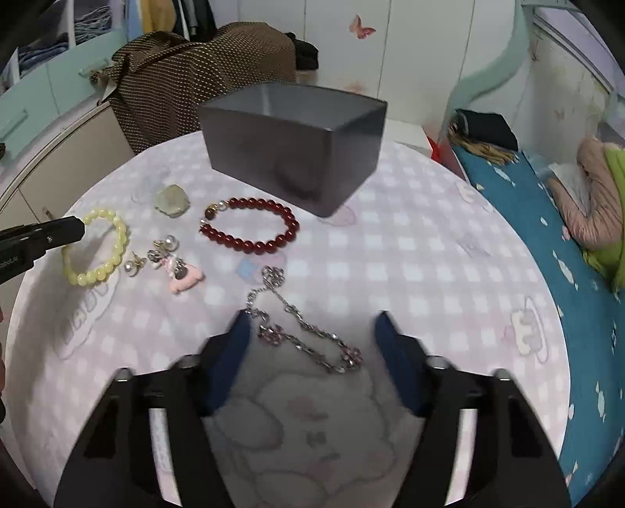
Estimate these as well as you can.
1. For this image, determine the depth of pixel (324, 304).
About 5.2 in
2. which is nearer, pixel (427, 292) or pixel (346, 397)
Pixel (346, 397)
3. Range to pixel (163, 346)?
About 4.4 in
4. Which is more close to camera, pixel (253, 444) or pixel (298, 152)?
Pixel (253, 444)
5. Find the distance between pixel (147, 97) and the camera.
About 19.1 in
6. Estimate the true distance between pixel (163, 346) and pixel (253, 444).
About 2.9 in
